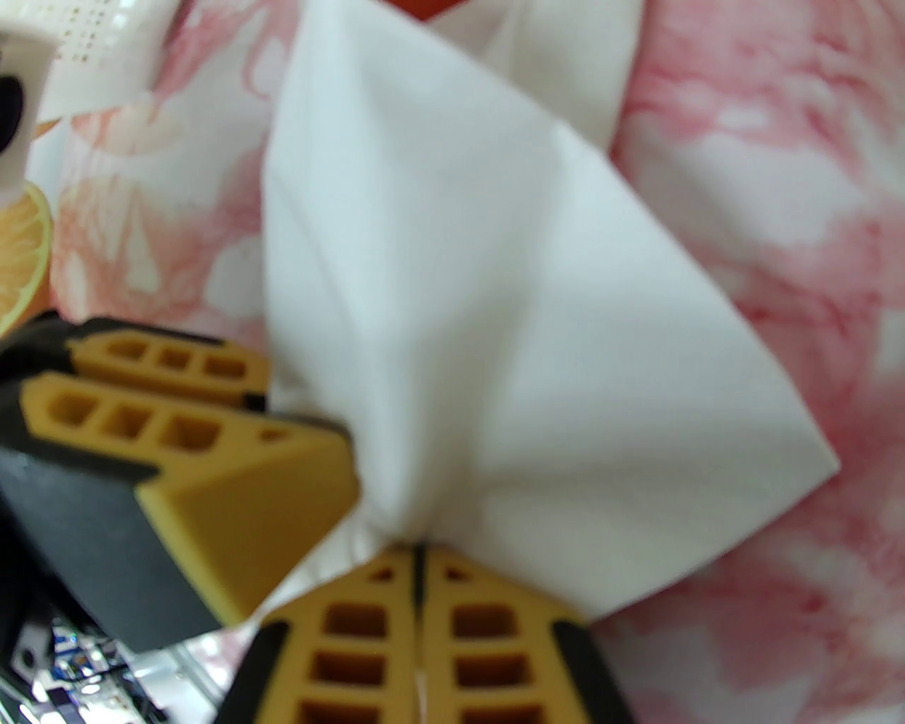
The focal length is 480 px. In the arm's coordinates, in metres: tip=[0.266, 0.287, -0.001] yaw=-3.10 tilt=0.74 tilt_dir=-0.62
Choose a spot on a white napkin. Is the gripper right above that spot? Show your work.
White napkin: at (551, 396)
Going straight down, the gripper lands at: (444, 569)
Offset right in the image ≈ 0.026 m
Offset up in the image ≈ 0.042 m
Image right, in the arm's axes = (cos(yaw), sin(yaw)) = (cos(-3.10), sin(-3.10)) = (-0.999, -0.042)
Image up, in the arm's axes = (-sin(yaw), cos(yaw)) = (0.042, -0.999)
Move = offset right × image right + offset up × image up = 0.026 × (-0.999, -0.042) + 0.042 × (0.042, -0.999) = (-0.024, -0.043) m
Goal = tip + move = (0.266, 0.287) + (-0.024, -0.043) = (0.242, 0.244) m
Length of the move = √((-0.024)² + (-0.043)²) = 0.049 m
Lined up (within 0.02 m)? 0.049 ≥ 0.02, so no
